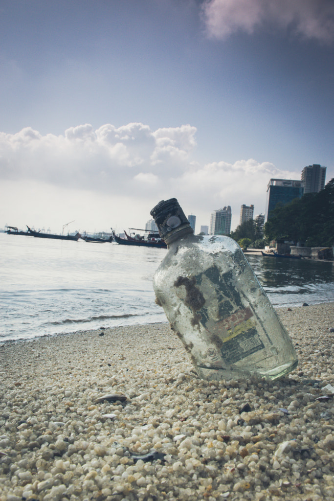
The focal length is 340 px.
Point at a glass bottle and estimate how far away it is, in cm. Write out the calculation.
Location: (216, 304)
Edge pixels: (155, 207), (271, 378)
Apparent size = sqrt((271 - 155)**2 + (378 - 207)**2) = 207 px
Physical size ~ 16.1 cm
Distance from the camera = focal length * physical size / apparent size = 340 * 16.1 / 207 = 26.4 cm
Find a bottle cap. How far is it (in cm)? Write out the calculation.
Location: (170, 220)
Edge pixels: (161, 200), (179, 237)
Apparent size = sqrt((179 - 161)**2 + (237 - 200)**2) = 41 px
Physical size ~ 3.4 cm
Distance from the camera = focal length * physical size / apparent size = 340 * 3.4 / 41 = 28.2 cm
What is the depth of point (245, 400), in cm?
24.8
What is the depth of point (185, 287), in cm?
26.6
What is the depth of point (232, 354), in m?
0.263
